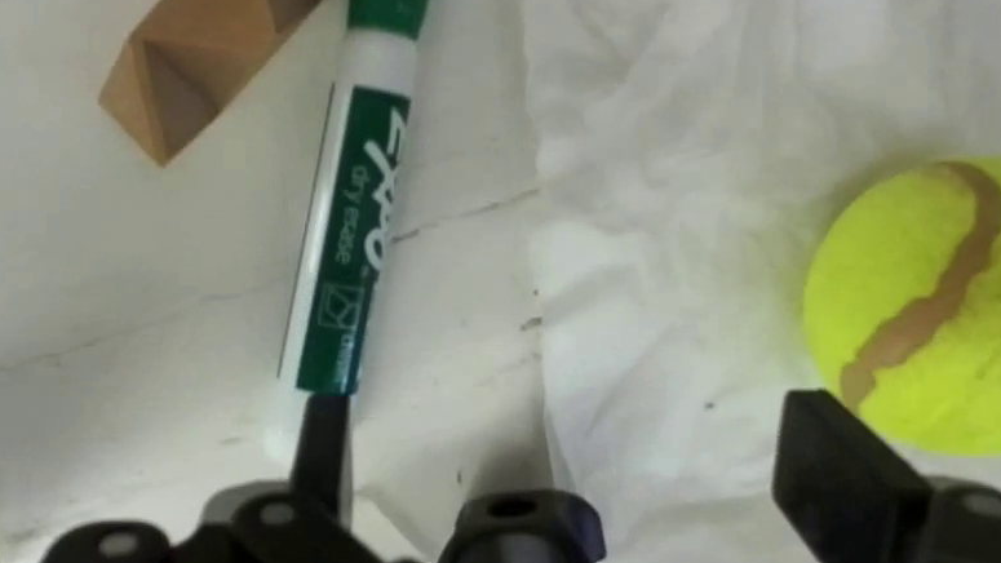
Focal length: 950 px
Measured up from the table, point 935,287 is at 4.6 cm.
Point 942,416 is 4.7 cm above the table.
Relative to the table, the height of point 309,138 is 0.0 cm.
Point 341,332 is 1.7 cm above the table.
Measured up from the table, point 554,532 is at 2.7 cm.
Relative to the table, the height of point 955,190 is 3.7 cm.
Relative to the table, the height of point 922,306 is 4.6 cm.
